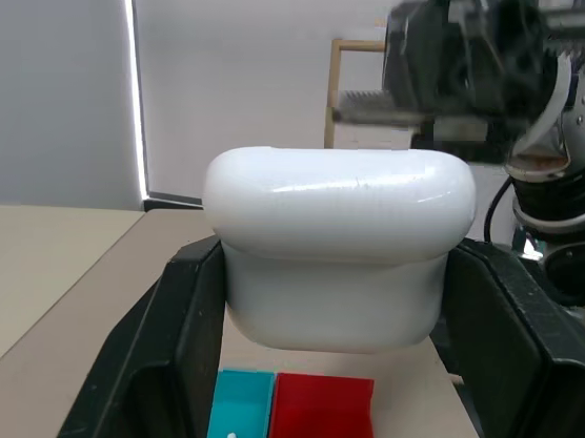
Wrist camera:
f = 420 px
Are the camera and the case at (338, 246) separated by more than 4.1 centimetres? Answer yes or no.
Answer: yes
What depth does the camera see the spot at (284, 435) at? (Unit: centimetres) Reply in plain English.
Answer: The depth of the spot at (284, 435) is 28.5 centimetres.
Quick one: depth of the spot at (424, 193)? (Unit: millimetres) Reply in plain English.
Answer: The camera is separated from the spot at (424, 193) by 76 millimetres.
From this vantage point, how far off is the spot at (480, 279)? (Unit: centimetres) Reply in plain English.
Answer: The camera sees the spot at (480, 279) at a depth of 7.7 centimetres.
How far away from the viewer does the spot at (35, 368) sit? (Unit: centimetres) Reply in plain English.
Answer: The distance between the lens and the spot at (35, 368) is 34.9 centimetres.
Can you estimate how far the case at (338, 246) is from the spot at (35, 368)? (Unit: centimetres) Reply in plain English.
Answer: The vector from the spot at (35, 368) to the case at (338, 246) has a length of 37.5 centimetres.
